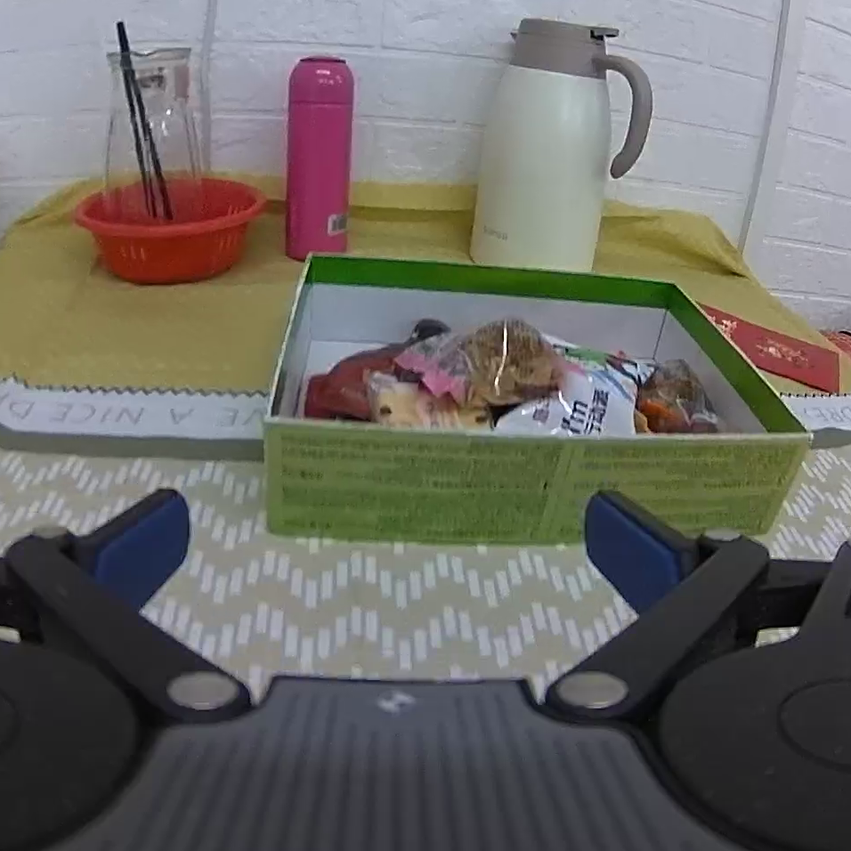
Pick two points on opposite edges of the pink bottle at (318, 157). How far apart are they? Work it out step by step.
Real span ≈ 6.1 cm
Endpoints: (287, 157), (350, 159)
Span in pixels = √((350 − 287)² + (159 − 157)²) = 63 px
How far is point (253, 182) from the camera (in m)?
0.689
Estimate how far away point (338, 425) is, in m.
0.283
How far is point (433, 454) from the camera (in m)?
0.290
